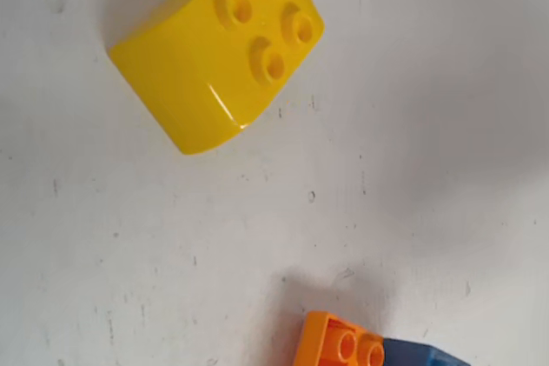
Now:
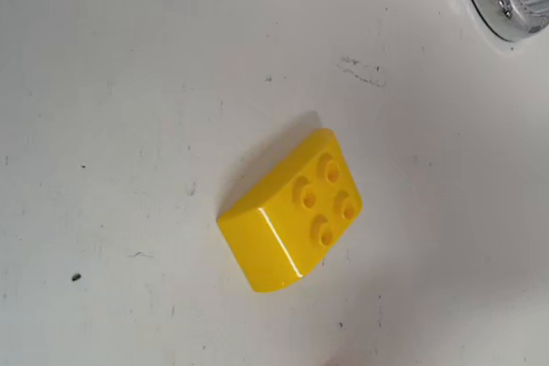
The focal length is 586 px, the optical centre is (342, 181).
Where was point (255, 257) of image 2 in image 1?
[176, 102]
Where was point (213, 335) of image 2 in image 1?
[129, 216]
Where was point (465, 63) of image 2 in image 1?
out of view
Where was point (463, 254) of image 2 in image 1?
[460, 101]
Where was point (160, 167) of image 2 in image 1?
out of view
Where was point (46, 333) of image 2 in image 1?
out of view
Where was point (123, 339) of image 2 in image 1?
out of view
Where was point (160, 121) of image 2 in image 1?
out of view
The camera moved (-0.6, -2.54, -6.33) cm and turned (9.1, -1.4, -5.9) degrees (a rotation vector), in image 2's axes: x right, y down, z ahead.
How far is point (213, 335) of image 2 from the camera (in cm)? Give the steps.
In image 1: (129, 216)
Lens distortion: small, but non-square pixels can throw off triangulation
Depth ≈ 21.2 cm
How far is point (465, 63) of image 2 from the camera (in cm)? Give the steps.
In image 1: out of view, so can't triangulate
Depth ≈ 36.9 cm
